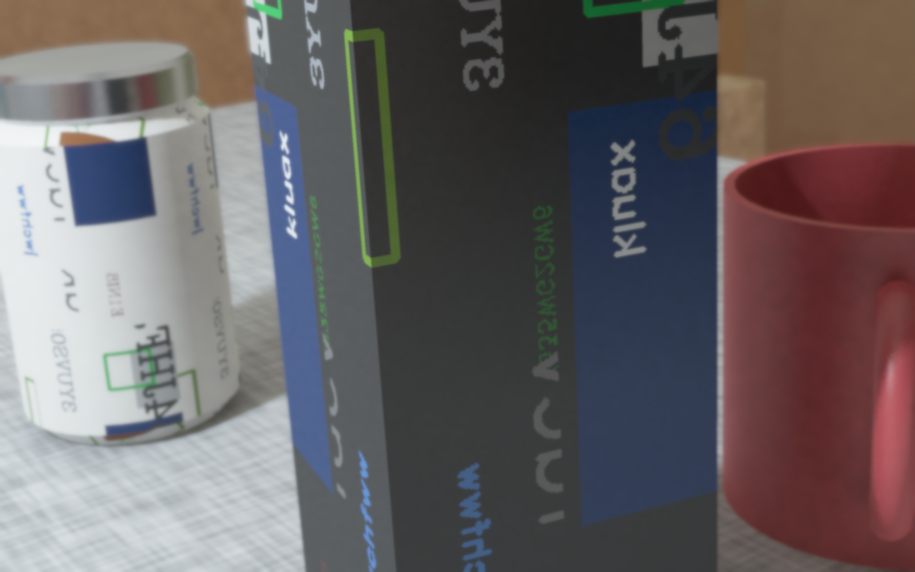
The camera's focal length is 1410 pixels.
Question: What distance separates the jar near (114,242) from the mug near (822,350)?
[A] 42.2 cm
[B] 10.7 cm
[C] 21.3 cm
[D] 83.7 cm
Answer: [C] 21.3 cm

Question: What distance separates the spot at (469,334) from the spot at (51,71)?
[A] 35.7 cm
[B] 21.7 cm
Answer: [B] 21.7 cm

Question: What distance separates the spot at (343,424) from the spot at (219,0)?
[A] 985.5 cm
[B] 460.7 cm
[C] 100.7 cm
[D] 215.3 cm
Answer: [D] 215.3 cm

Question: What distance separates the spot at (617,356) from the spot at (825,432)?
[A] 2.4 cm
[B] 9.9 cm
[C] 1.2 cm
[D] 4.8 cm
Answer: [B] 9.9 cm

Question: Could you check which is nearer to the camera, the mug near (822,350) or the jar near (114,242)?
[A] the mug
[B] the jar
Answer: [A] the mug

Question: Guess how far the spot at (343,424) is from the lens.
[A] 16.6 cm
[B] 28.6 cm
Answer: [B] 28.6 cm

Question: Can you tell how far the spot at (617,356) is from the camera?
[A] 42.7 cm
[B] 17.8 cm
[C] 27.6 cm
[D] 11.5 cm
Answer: [C] 27.6 cm

